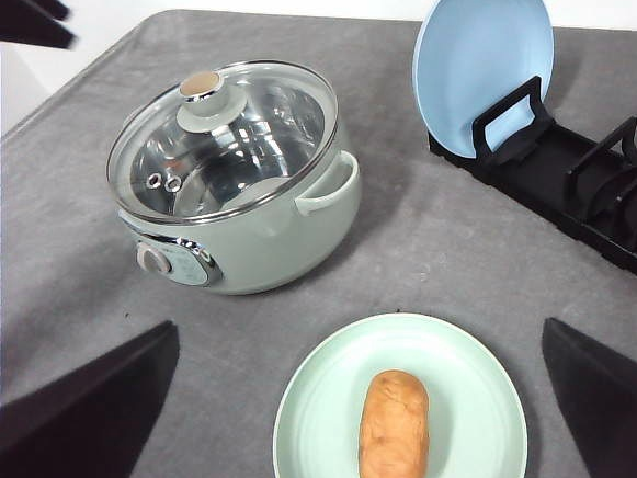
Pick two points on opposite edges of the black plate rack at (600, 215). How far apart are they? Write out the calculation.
Real size ≈ 12.9 cm
Opposite edges: (562, 231), (633, 117)
Size in the image = √((633 - 562)² + (231 - 117)²) = 134 px
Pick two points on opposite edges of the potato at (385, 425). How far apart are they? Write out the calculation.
Real size ≈ 4.9 cm
Opposite edges: (361, 425), (427, 425)
Size in the image = 427 - 361 = 66 px
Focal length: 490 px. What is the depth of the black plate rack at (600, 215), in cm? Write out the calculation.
Depth = focal length × real size / size in the image = 490 × 12.9 / 134 = 47.2 cm
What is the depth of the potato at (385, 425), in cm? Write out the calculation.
Depth = focal length × real size / size in the image = 490 × 4.9 / 66 = 36.4 cm
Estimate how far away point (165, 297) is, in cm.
55.1
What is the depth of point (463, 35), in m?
0.542
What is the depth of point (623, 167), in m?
0.525
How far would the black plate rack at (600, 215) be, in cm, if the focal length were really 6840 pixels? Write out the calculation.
Depth = focal length × real size / size in the image = 6840 × 12.9 / 134 = 658.5 cm
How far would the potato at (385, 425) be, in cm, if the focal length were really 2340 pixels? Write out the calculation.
Depth = focal length × real size / size in the image = 2340 × 4.9 / 66 = 173.7 cm
